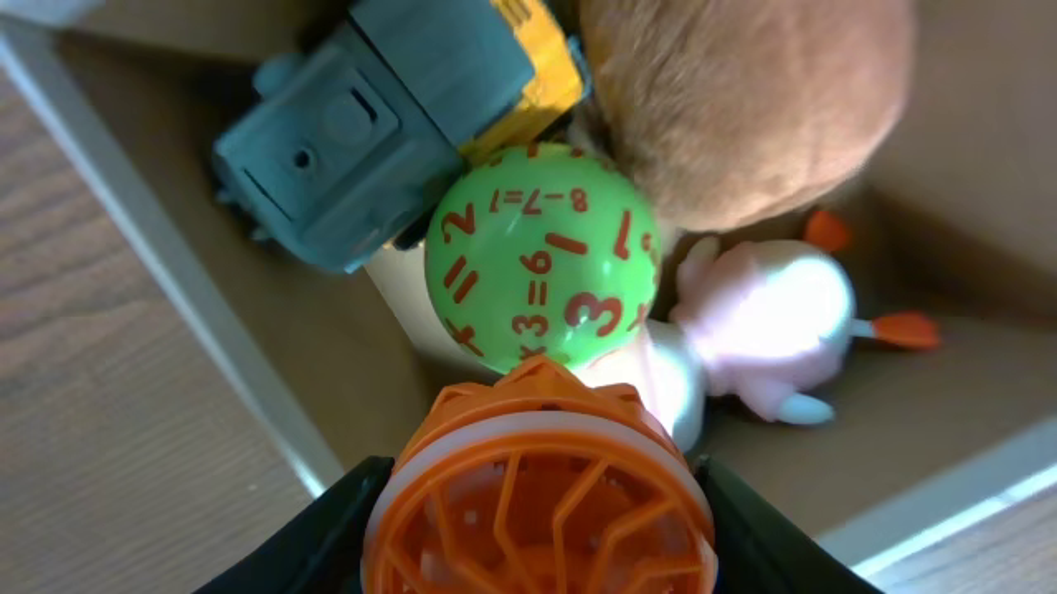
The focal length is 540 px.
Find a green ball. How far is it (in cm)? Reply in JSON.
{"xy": [540, 240], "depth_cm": 12.6}
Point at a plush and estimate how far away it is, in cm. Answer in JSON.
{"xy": [744, 109], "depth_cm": 12.0}
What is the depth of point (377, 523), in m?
0.070
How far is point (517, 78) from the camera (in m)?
0.131
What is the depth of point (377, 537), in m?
0.070
